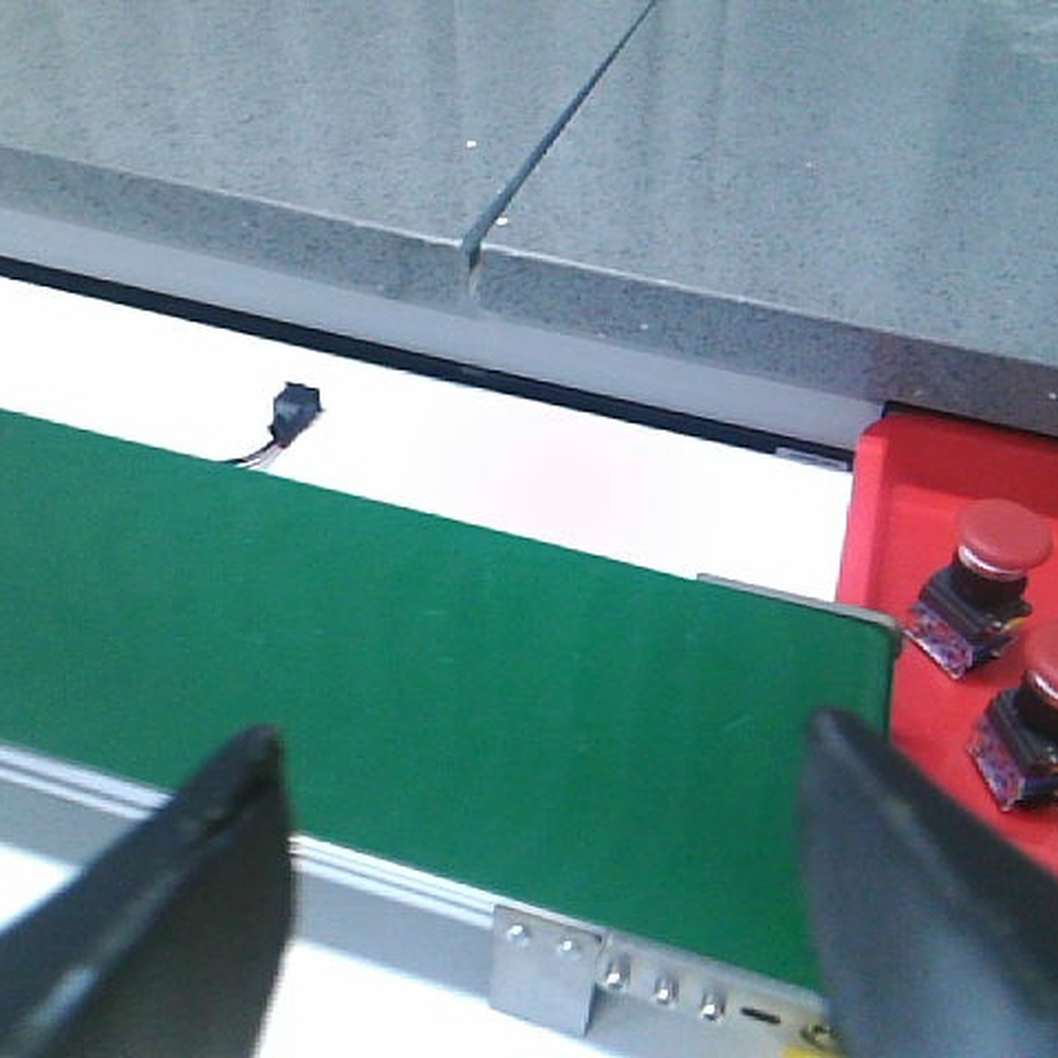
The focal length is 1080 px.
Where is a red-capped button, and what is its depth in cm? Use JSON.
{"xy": [1006, 538], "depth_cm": 43.6}
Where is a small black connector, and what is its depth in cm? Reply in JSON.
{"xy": [300, 402], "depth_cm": 59.4}
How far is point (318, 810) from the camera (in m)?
0.342
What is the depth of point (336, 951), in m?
0.382
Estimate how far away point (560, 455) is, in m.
0.583
